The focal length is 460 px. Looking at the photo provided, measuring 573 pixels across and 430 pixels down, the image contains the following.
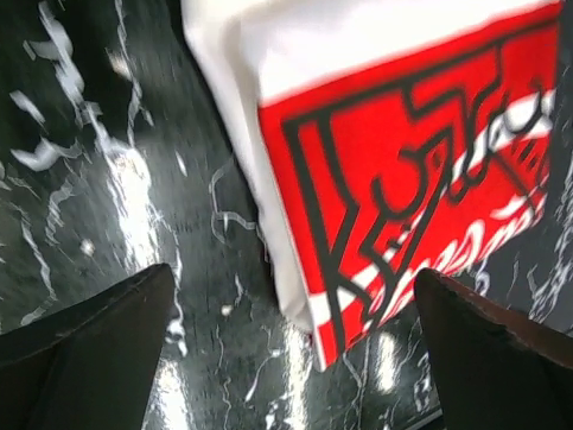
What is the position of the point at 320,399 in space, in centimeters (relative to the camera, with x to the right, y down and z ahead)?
(2.7, 14.2, 35.4)

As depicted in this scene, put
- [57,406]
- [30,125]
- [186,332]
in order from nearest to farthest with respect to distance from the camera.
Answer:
1. [57,406]
2. [30,125]
3. [186,332]

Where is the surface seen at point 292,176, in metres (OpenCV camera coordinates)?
(0.003, -0.018, 0.216)

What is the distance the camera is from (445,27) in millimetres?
235

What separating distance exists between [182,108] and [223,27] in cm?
4.4

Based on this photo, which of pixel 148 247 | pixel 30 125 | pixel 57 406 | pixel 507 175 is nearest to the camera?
pixel 57 406

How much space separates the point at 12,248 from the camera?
0.672ft

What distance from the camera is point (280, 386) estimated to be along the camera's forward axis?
0.325 metres

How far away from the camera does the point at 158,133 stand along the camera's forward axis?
219mm

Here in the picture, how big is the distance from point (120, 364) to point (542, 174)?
0.320 metres

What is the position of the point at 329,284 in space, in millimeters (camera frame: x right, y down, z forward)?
(23, 36, 242)

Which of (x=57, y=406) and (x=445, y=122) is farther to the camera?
(x=445, y=122)

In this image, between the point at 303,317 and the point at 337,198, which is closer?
the point at 337,198

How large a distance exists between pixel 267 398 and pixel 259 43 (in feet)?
0.779

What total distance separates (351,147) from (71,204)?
0.435 ft

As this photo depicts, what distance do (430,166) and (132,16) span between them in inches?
6.52

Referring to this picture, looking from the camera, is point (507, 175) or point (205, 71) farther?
point (507, 175)

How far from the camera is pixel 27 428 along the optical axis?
0.071 metres

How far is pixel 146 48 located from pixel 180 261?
108mm

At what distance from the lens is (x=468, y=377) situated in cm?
10.4

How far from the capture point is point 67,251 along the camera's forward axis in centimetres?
21.7

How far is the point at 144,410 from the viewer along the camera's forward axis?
122 millimetres

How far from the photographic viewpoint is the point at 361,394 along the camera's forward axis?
378mm
